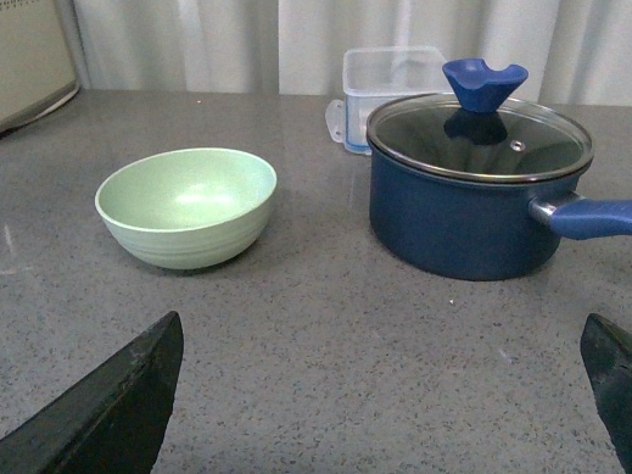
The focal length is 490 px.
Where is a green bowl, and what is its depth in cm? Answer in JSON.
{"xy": [184, 210], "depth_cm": 42.3}
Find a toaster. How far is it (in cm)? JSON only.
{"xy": [9, 71], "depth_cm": 59.6}
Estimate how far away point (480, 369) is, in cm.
28.4
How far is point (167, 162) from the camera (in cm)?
41.9
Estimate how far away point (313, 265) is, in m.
0.373
